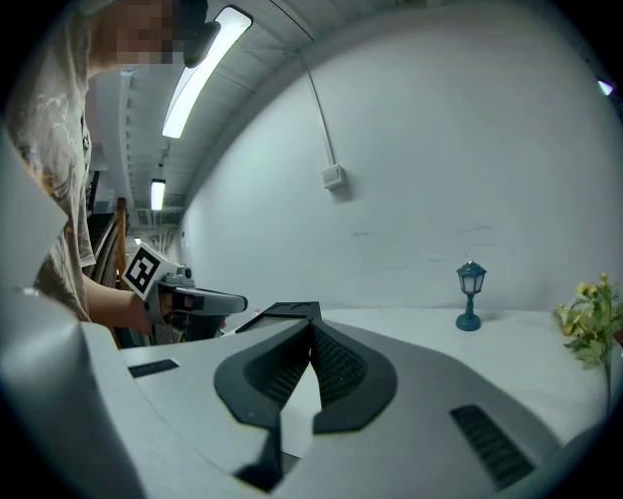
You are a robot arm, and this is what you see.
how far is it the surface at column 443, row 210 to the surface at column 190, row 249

Approx. 326.6 centimetres

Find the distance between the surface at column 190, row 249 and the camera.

Approx. 232.3 centimetres

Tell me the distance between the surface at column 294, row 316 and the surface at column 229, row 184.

Approx. 130.8 centimetres

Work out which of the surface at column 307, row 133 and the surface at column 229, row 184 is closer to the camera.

The surface at column 307, row 133

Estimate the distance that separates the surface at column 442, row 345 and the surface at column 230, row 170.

Approx. 174.9 centimetres

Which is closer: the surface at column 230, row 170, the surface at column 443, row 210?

The surface at column 443, row 210

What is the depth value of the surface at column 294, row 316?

Approx. 50.7 centimetres

